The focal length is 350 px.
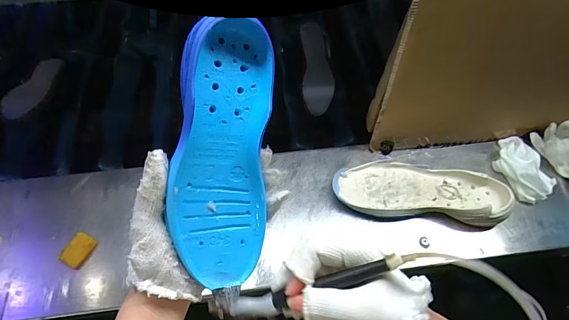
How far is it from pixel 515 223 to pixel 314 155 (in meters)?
0.361

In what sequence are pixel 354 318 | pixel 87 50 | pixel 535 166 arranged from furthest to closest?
pixel 87 50 → pixel 535 166 → pixel 354 318

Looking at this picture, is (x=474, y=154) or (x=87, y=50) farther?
(x=87, y=50)

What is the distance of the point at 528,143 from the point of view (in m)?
0.662

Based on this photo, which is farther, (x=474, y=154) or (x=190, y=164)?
(x=474, y=154)

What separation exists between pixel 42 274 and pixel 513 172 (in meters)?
0.788

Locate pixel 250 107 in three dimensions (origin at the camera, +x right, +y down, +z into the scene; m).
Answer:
(-0.030, -0.047, 0.314)

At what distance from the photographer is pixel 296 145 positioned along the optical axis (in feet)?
2.368

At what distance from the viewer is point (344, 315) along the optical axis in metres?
0.249

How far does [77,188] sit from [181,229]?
0.414 m

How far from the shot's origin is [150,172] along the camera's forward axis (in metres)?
0.286

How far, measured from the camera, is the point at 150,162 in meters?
0.286

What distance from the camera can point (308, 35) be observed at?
0.796 m

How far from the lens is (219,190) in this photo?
0.319 meters

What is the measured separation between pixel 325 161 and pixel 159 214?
39.7 centimetres

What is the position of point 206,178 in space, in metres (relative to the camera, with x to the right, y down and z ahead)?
(-0.070, 0.017, 0.312)

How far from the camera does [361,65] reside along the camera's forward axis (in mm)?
867

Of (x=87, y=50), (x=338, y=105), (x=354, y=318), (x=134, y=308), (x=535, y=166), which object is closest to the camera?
(x=354, y=318)

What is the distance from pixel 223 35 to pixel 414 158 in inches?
18.82

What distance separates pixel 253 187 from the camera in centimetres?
33.0

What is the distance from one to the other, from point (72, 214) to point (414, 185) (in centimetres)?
58.7

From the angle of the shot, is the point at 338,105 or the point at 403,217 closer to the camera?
the point at 403,217

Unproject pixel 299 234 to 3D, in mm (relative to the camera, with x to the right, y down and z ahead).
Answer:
(25, 122, 576)
